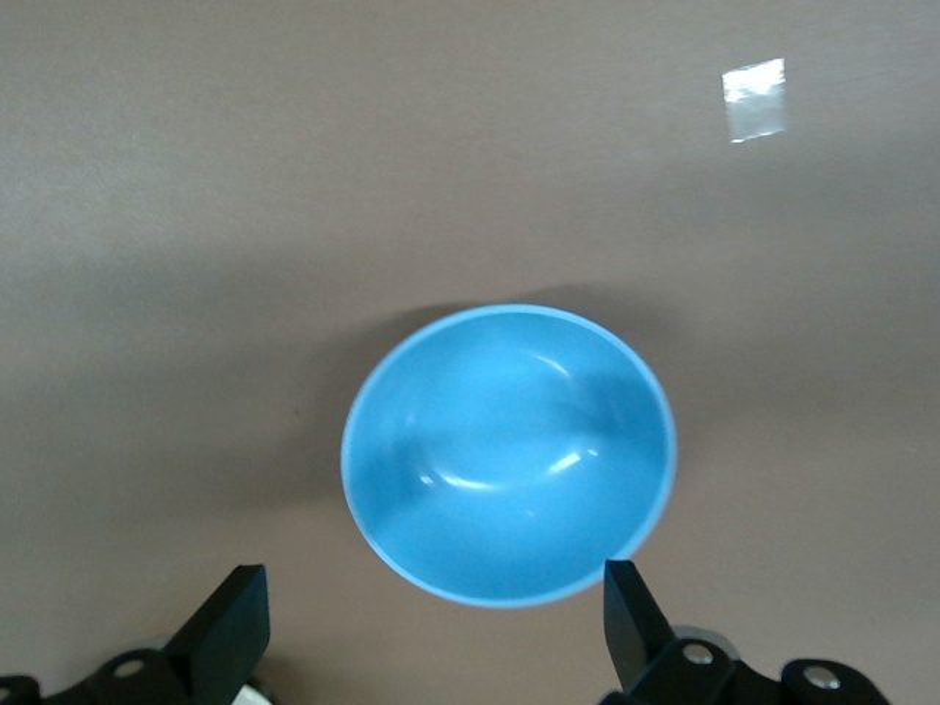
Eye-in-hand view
Robot: what's my move to the blue bowl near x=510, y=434 in my own frame, on all axes? Round it.
Right: 1 inch, up: 1 inch, forward: 5 inches.

